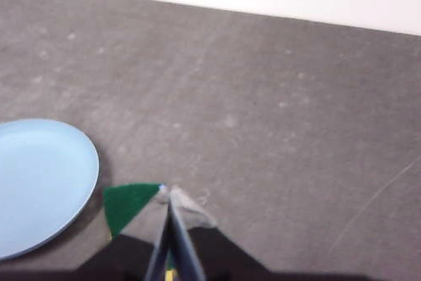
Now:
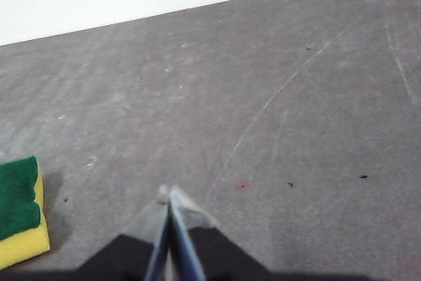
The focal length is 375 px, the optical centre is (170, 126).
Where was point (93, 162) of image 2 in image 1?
[206, 196]
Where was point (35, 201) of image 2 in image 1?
hidden
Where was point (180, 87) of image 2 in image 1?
[293, 134]
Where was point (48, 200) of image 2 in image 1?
hidden
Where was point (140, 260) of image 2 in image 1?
on the gripper
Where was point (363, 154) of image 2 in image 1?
out of view
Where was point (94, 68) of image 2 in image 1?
[208, 70]
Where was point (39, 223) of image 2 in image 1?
hidden
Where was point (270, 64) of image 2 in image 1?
[386, 143]
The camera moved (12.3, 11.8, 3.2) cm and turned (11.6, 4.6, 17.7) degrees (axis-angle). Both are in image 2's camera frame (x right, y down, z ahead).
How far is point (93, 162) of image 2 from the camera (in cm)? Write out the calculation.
Same point in image 1: (206, 196)
Lens distortion: small
With the camera's turn undone = (206, 196) rotated by (-11.6, -4.6, -17.7) degrees = (210, 266)
Disparity in x = 210 − 93 = 117 px
Pixels from centre = 210 − 170 = 40 px
Depth = (focal length × move right − pixels from centre × move ahead) ÷ disparity = (375 × 12.3 − 40 × 3.2) ÷ 117 = (4612.5 − 128) ÷ 117 = 4484.5 ÷ 117 = 38.3 cm
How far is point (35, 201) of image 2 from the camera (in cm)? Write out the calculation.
Same point in image 1: hidden, so can't triangulate
Estimated depth ≈ 31.5 cm
